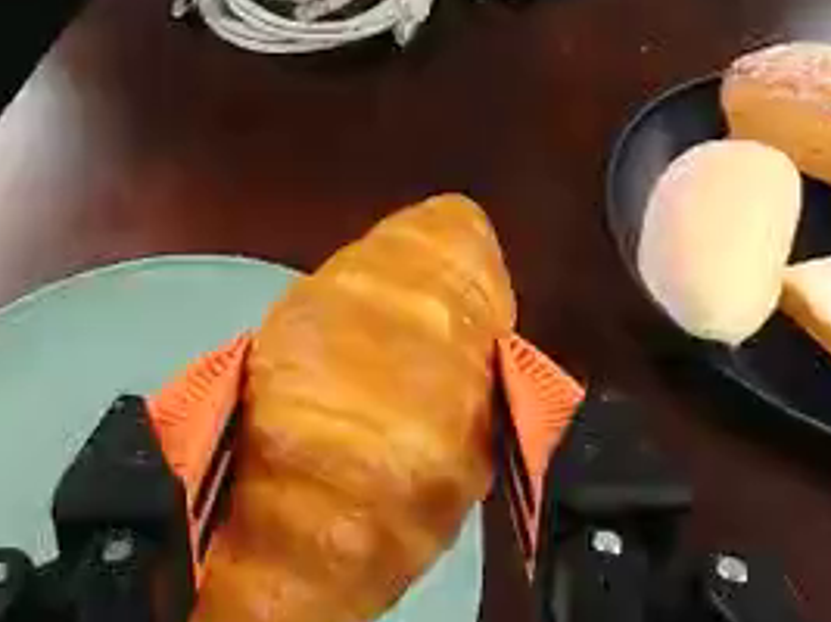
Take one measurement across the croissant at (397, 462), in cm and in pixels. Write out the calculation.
Actual size ≈ 5.6 cm
Edge pixels: (240, 422), (488, 485)
Size in pixels = sqrt((488 - 240)^2 + (485 - 422)^2) = 256 px
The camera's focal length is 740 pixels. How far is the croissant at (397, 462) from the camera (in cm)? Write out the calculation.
Distance = focal length * actual size / size in pixels = 740 * 5.6 / 256 = 16.2 cm
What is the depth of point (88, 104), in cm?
47.4
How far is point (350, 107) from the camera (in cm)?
46.7
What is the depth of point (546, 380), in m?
0.169
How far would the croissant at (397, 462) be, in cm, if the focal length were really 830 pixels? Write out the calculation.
Distance = focal length * actual size / size in pixels = 830 * 5.6 / 256 = 18.2 cm
